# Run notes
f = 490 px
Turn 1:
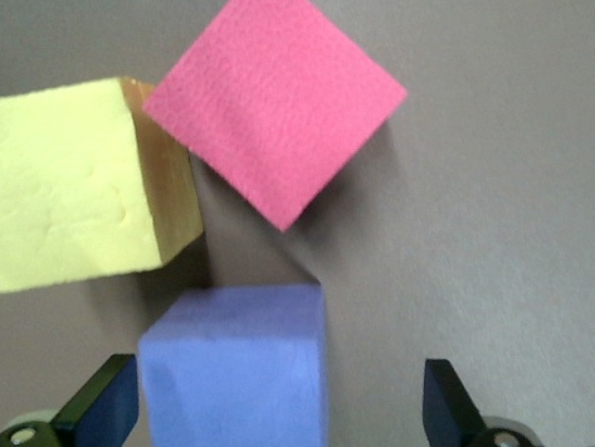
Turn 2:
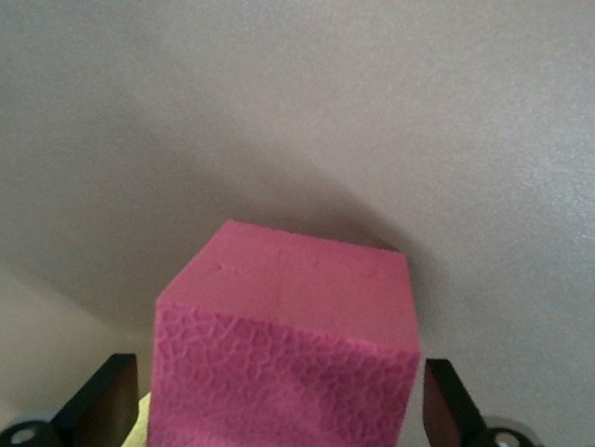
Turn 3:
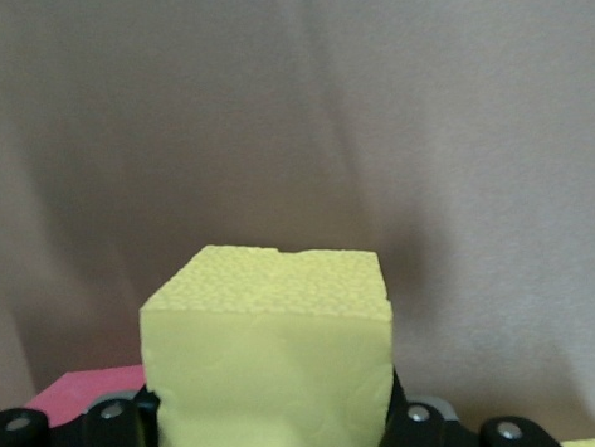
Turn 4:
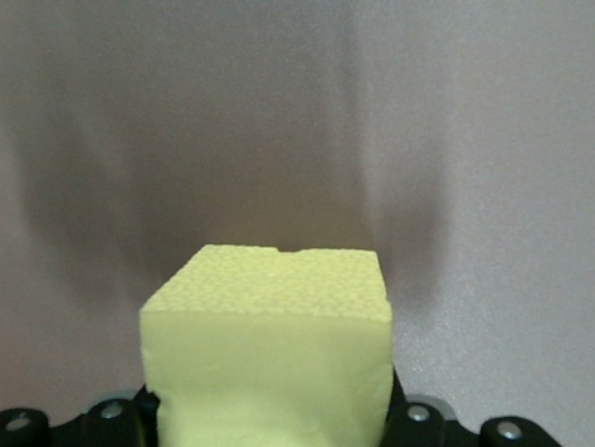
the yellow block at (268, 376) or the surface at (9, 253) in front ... the yellow block at (268, 376)
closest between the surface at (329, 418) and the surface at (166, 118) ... the surface at (329, 418)
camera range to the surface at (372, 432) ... 11.7 cm
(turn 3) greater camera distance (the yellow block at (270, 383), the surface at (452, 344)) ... the surface at (452, 344)
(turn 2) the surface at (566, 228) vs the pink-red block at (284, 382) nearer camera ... the pink-red block at (284, 382)
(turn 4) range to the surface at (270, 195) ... 16.5 cm
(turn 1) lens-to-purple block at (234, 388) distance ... 16.8 cm
